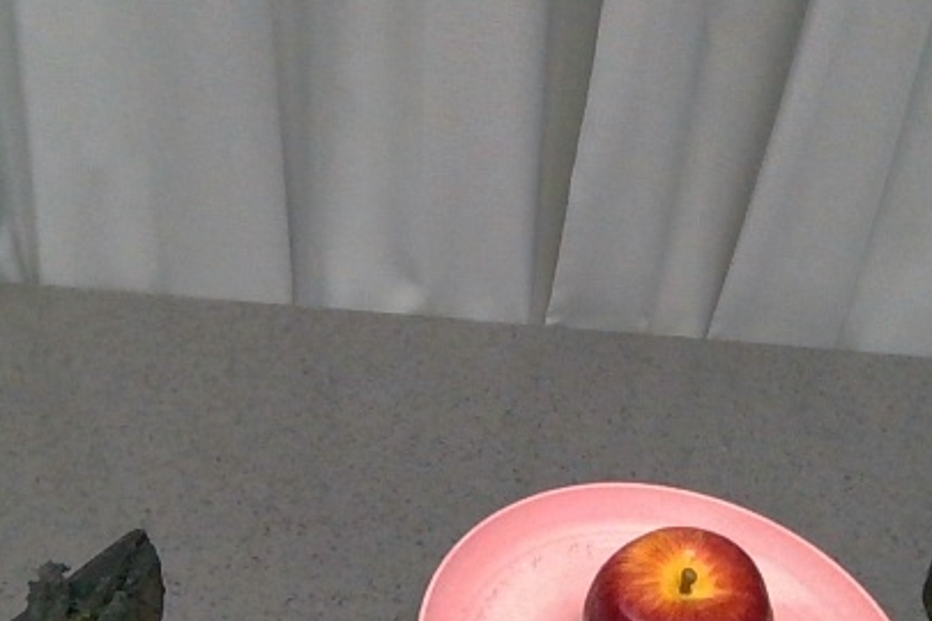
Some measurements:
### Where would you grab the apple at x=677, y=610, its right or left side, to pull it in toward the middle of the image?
Left

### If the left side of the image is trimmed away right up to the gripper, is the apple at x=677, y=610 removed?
No

